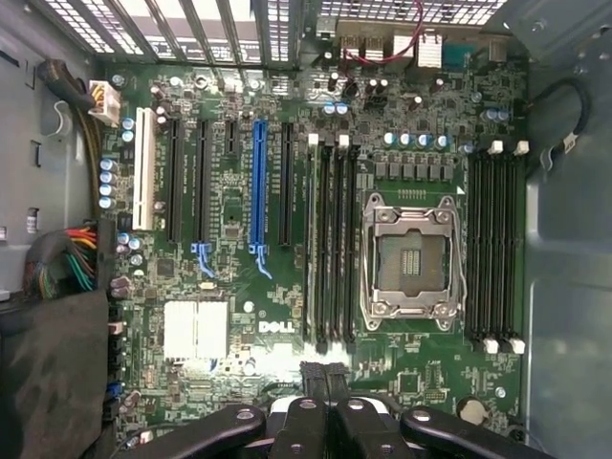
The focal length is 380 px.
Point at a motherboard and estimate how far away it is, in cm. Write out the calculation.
Location: (317, 214)
Endpoints: (118, 242), (521, 242)
Size in pixels = 521 − 118 = 403 px
True size ≈ 30.8 cm
Depth = focal length × true size ÷ size in pixels = 380 × 30.8 ÷ 403 = 29.0 cm
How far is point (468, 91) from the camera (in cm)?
29.7
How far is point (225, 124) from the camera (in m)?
0.28
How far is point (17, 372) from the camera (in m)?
0.17
